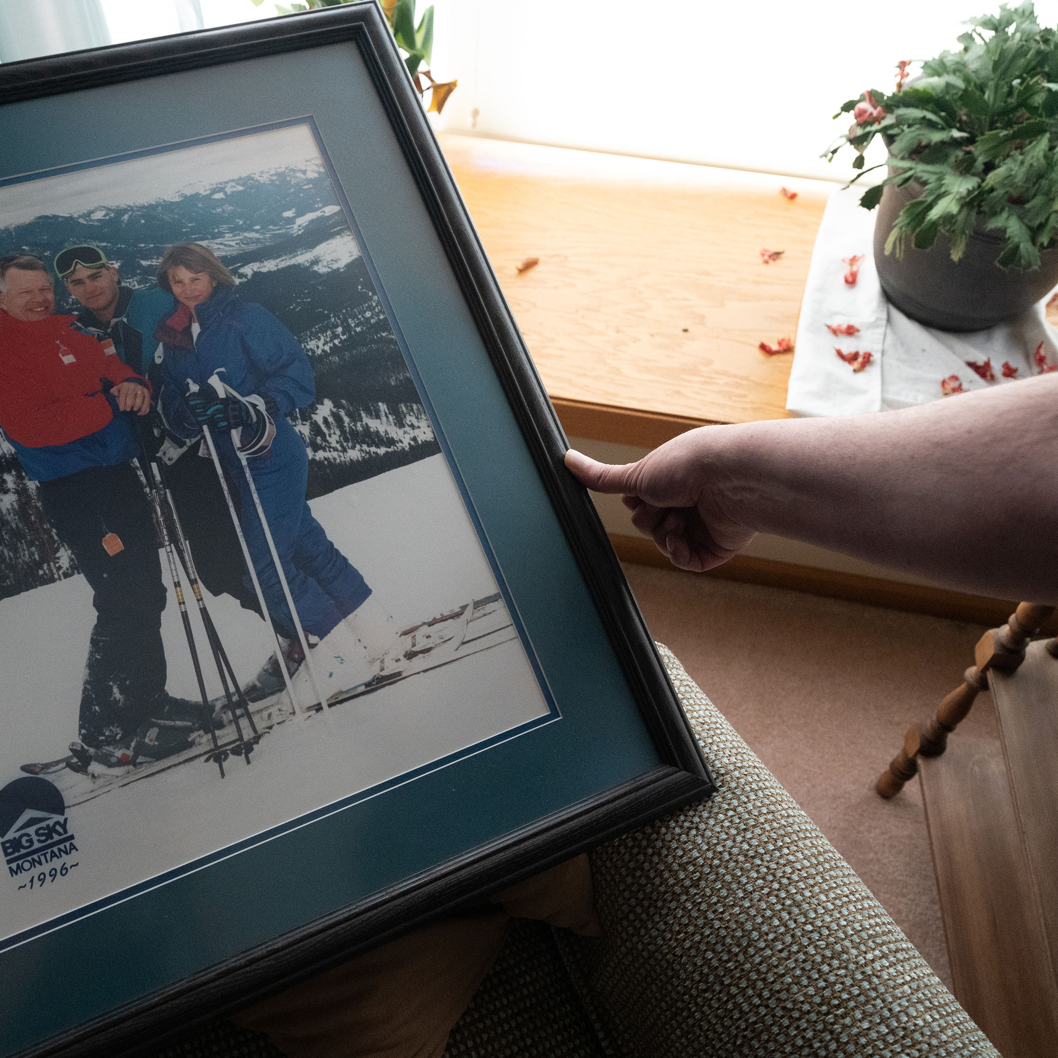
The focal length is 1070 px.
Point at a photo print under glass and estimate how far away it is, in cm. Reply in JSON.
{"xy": [149, 510], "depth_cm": 50.5}
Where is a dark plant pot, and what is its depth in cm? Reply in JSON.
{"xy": [966, 276], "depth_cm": 84.4}
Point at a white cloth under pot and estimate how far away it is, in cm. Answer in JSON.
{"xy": [904, 338], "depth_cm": 91.4}
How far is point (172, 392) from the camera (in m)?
0.53
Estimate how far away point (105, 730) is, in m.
0.48
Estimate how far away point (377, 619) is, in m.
0.52
